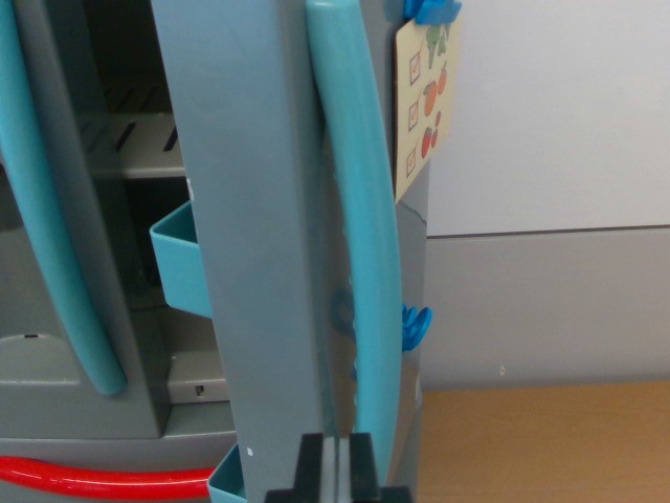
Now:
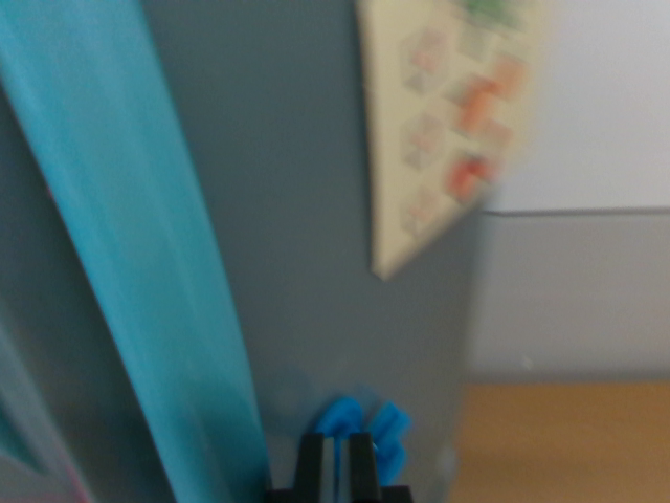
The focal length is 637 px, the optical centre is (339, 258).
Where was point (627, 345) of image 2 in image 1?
[594, 351]
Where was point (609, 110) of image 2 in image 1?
[557, 150]
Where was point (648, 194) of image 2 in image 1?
[595, 217]
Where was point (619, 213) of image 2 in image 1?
[573, 233]
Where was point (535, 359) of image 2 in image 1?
[517, 364]
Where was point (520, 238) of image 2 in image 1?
[497, 254]
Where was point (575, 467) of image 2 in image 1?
[550, 447]
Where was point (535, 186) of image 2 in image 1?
[505, 210]
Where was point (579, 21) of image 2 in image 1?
[527, 83]
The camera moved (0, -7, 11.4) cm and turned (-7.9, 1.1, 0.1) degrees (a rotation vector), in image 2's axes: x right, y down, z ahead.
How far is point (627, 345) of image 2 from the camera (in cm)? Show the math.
Same point in image 1: (594, 351)
Lens distortion: small
Without the rotation = (594, 351) rotated by (7.9, -1.1, -0.1) degrees = (577, 262)
Parallax in y = 262 - 345 = -83 px
Pixels from centre = 262 - 258 = 4 px
Depth = (focal length * move down - pixels from centre * move ahead) / parallax = (637 * (-7) - 4 * 11.4) / (-83) = (-4459 - 45.6) / (-83) = -4504.6 / (-83) = 54.3 cm
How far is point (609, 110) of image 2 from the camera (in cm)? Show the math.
Same point in image 1: (557, 150)
Lens distortion: small
Without the rotation = (557, 150) rotated by (7.9, -1.1, -0.1) degrees = (550, 58)
Parallax in x = 550 - 609 = -59 px
Pixels from centre = 550 - 339 = 211 px
Depth = (focal length * move right - pixels from centre * move ahead) / parallax = (637 * 0 - 211 * 11.4) / (-59) = (0 - 2405.4) / (-59) = -2405.4 / (-59) = 40.8 cm
